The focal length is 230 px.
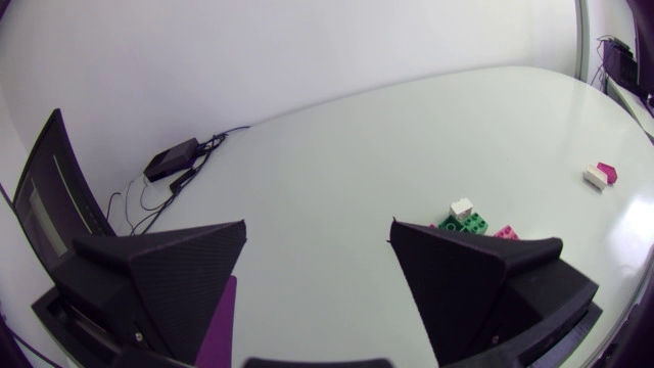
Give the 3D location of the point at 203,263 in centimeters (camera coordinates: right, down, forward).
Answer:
(-3.9, 3.4, 7.0)

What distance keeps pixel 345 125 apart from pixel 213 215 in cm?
40.0

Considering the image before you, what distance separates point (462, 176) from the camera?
1.160ft

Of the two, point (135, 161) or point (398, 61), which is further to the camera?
point (135, 161)

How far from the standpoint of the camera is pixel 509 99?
47.0 cm

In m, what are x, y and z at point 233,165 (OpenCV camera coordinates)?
(-0.232, -0.003, 0.625)

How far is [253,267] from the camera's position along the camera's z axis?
1.138 ft

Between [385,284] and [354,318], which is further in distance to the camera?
[385,284]

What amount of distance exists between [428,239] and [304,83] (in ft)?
2.312

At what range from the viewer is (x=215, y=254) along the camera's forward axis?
3.05 inches

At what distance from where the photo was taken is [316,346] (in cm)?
22.5

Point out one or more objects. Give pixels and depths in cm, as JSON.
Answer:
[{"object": "dark purple mat", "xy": [218, 327], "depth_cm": 25.8}]

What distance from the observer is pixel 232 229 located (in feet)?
0.308

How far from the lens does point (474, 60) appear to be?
0.654 m

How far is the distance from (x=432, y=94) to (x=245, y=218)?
0.599 m

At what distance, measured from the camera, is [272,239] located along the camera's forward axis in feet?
1.257

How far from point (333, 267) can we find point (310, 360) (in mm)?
140

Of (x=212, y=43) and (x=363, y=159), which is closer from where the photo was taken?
(x=363, y=159)
